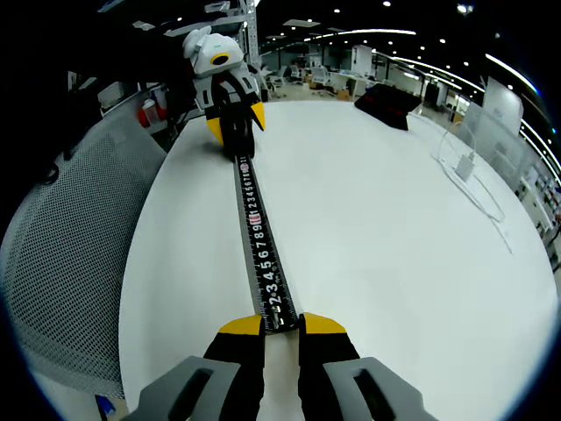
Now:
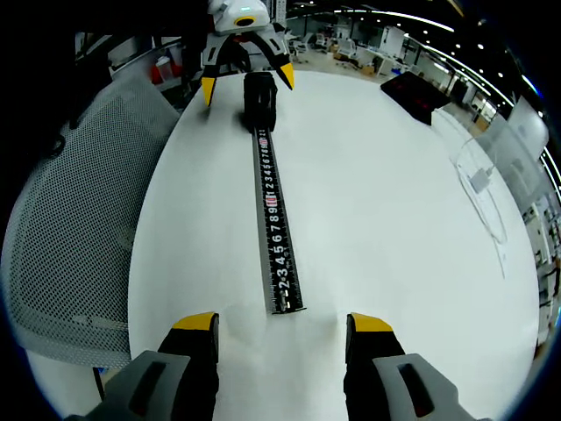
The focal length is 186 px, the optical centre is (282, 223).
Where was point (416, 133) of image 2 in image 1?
[394, 140]
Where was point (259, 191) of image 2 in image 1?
[241, 212]
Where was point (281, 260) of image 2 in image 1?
[270, 276]
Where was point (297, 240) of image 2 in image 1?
[285, 254]
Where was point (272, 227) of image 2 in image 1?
[257, 244]
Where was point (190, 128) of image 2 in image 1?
[176, 163]
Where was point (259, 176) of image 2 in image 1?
[242, 199]
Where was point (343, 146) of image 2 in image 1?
[322, 162]
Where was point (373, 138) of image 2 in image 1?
[352, 150]
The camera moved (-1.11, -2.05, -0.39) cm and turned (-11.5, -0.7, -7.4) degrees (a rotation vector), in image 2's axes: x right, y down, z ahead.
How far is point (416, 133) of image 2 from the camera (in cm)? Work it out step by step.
Match in image 1: (394, 140)
Lens distortion: too large to triangulate
Depth ≈ 30.3 cm
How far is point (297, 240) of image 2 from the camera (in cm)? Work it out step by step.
Match in image 1: (285, 254)
Lens distortion: small
With the camera's turn undone = (285, 254) rotated by (11.5, 0.7, 7.4) degrees = (286, 217)
Parallax in y = 217 - 240 = -23 px
Pixels from centre = 217 - 223 = -6 px
Depth = (focal length · move down - pixels from centre · move ahead) / parallax = (186 · (-2.05) - (-6) · (-0.39)) / (-23) = (-381.3 - 2.34) / (-23) = -383.64 / (-23) = 16.7 cm
